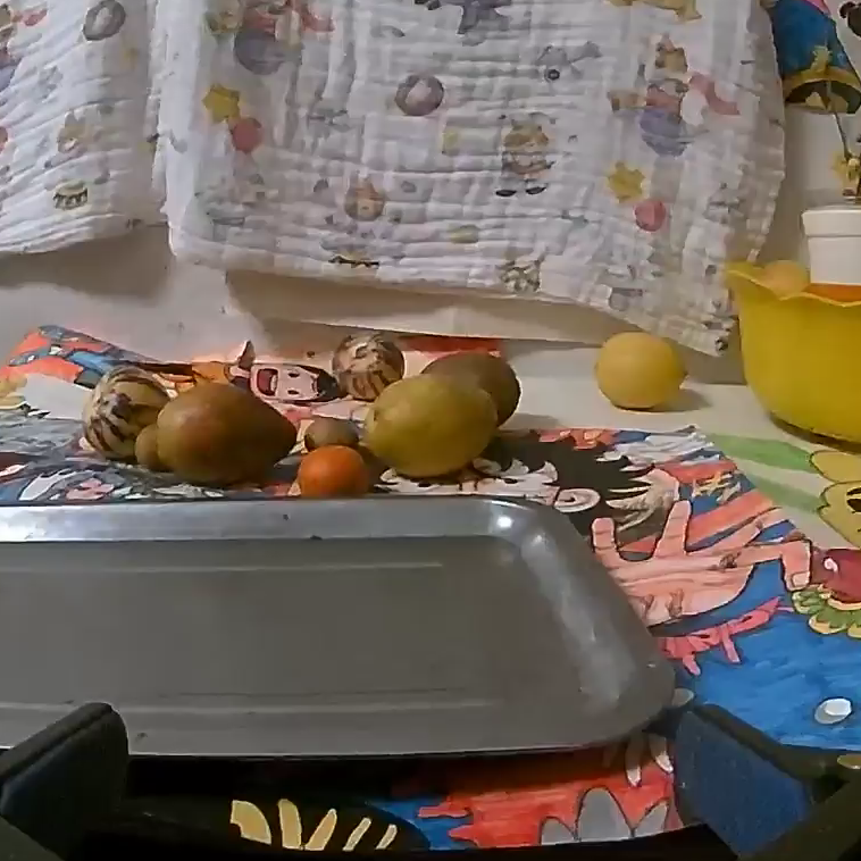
If you cut the picture in two and binned the half without the round yellow fruit seen at 641,373, which half, left or right, did you bin?
Answer: left
Of the left or right border of the picture, which does the round yellow fruit seen at 641,373 sit nearer to?
Answer: right
If I flick the grey rectangular metal tray seen at 256,628 sideways toward whichever left-or-right border of the image is farthest, does it go right or left?
Answer: right
If this photo were printed on thin paper, held up to a light and viewed from the back, on which side would the grey rectangular metal tray seen at 256,628 be: right or left?
Answer: right
